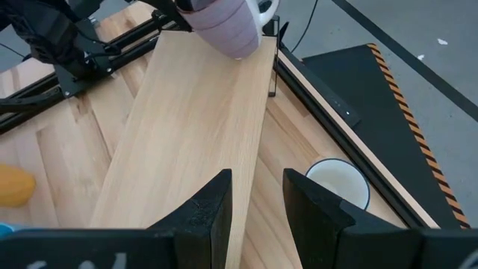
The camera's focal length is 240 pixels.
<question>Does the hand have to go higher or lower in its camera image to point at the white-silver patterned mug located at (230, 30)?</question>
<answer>up</answer>
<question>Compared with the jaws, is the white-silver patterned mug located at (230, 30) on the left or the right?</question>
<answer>left</answer>
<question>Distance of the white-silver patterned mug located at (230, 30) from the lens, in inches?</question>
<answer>11.3 in</answer>
